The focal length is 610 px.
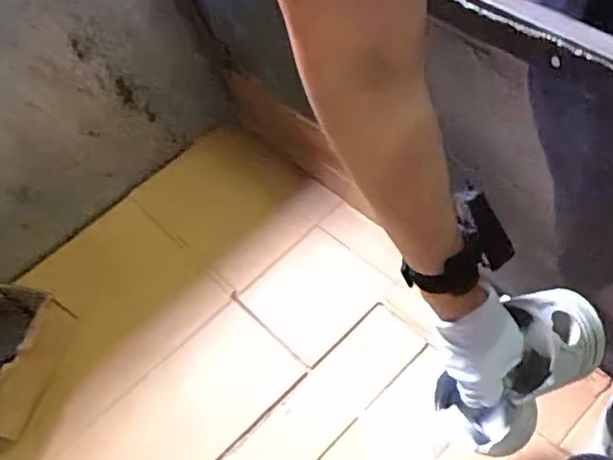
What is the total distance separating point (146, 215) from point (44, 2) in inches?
13.36

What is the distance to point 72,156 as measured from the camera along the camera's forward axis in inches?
39.76

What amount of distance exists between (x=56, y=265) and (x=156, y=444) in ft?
1.051

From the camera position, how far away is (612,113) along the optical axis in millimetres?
556

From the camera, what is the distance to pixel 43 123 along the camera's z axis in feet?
3.167

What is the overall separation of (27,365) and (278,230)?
0.389m

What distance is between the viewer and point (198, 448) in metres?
0.959

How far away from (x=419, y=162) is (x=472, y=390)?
0.244 metres

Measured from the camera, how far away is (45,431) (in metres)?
0.887

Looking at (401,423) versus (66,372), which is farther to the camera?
(66,372)

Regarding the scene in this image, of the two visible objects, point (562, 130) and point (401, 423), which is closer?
point (562, 130)

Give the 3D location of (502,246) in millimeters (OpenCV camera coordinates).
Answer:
(170, 15, 503)

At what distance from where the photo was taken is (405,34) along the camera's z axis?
1.120ft

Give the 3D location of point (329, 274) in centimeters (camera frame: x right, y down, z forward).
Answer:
(3.9, 6.7, 90.4)

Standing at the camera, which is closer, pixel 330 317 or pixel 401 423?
pixel 401 423

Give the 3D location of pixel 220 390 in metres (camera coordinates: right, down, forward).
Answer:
(-0.128, 0.257, 0.989)

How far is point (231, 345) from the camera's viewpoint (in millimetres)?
1005

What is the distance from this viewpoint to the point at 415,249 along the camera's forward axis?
43.7 cm

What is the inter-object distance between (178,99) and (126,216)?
0.211 metres

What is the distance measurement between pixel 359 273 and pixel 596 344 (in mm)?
414

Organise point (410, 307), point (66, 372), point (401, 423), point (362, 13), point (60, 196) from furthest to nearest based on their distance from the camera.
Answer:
point (60, 196), point (66, 372), point (410, 307), point (401, 423), point (362, 13)

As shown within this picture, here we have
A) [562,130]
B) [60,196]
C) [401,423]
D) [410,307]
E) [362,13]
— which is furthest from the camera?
[60,196]

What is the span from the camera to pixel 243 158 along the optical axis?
1.152 m
